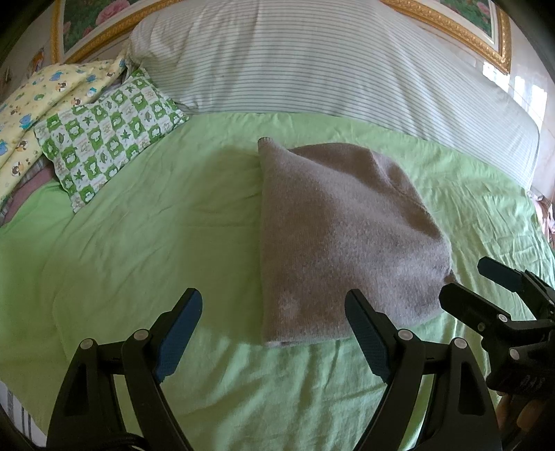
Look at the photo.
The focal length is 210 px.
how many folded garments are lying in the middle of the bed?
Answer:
there's just one.
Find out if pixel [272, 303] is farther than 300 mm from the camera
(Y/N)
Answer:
N
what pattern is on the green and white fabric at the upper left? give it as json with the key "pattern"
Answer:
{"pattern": "checked"}
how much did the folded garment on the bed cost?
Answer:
i can't tell what it cost from a photo.
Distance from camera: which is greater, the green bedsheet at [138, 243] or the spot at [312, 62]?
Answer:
the spot at [312, 62]
